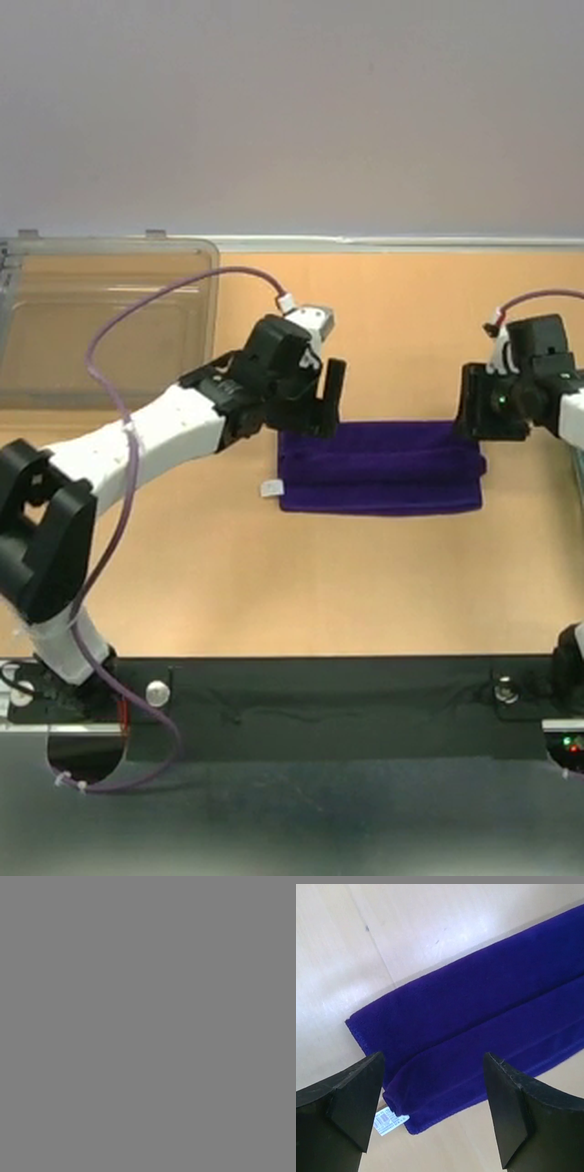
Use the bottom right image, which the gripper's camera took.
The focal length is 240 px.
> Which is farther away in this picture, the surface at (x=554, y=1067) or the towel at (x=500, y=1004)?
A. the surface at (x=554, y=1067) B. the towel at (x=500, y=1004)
A
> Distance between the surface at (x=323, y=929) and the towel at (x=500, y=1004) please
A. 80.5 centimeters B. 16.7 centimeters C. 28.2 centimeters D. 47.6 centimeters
B
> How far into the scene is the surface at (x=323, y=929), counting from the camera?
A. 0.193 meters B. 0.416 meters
A
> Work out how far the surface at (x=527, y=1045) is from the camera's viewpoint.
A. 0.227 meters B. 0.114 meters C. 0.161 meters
A
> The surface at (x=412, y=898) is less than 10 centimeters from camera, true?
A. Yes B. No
B
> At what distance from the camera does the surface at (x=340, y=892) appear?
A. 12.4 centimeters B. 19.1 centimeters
B
